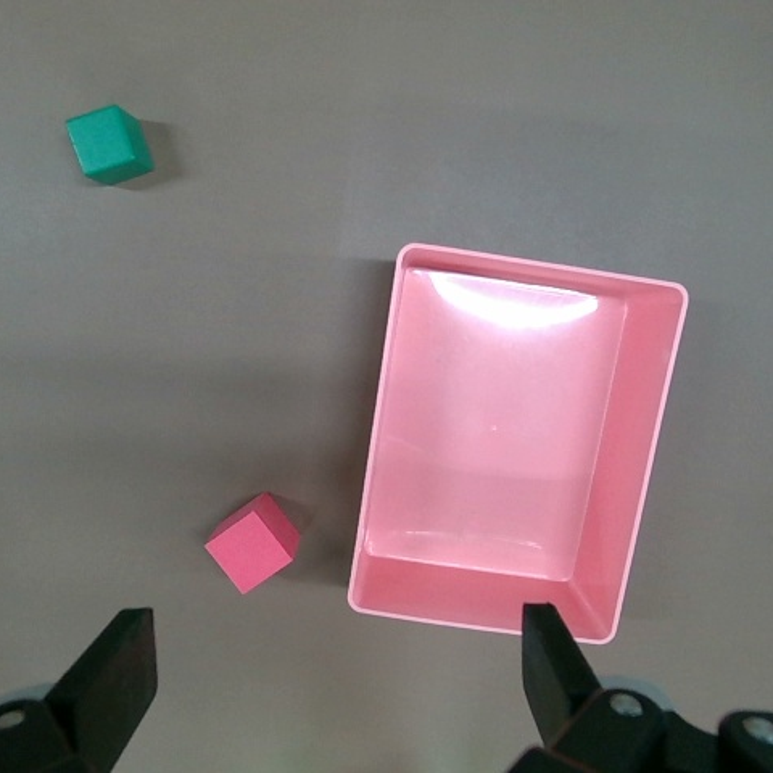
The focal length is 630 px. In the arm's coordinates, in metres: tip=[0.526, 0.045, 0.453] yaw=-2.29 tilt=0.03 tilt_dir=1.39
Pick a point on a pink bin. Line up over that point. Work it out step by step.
Pink bin: pixel (651, 419)
Spot straight below the gripper: (376, 403)
Error right in the picture ≈ 0.235 m
Error up in the picture ≈ -0.019 m
Picture right, in the arm's axes = (cos(yaw), sin(yaw)) = (cos(-2.29), sin(-2.29)) = (-0.659, -0.752)
Picture up, in the arm's axes = (-sin(yaw), cos(yaw)) = (0.752, -0.659)
Move = error right × picture right + error up × picture up = 0.235 × (-0.659, -0.752) + (-0.019) × (0.752, -0.659) = (-0.169, -0.164) m
Target = tip + move = (0.526, 0.045) + (-0.169, -0.164) = (0.357, -0.119) m
Distance to move = √((-0.169)² + (-0.164)²) = 0.235 m
Lined up before moving (within 0.02 m)? 0.235 ≥ 0.02, so no
